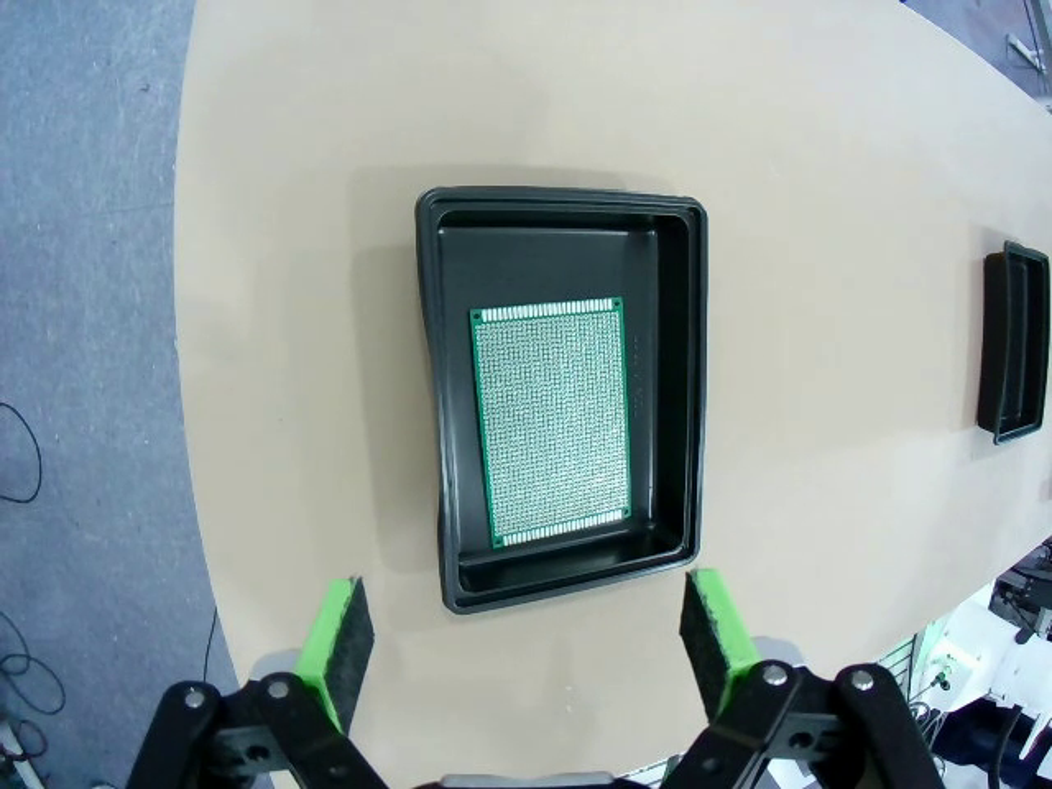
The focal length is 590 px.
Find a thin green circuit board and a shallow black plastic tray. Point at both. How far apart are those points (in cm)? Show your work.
Thin green circuit board: pixel (549, 360), depth: about 28.8 cm
Shallow black plastic tray: pixel (495, 245), depth: about 27.0 cm
Gap across the image: about 5.9 cm
Depth gap = 28.8 - 27.0 = 1.8 cm
Total distance = sqrt(gap across the image^2 + depth gap^2) = sqrt(5.9^2 + 1.8^2) = 6.2 cm
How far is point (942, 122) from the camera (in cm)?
38.4
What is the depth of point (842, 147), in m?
0.342
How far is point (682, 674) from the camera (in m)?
0.362
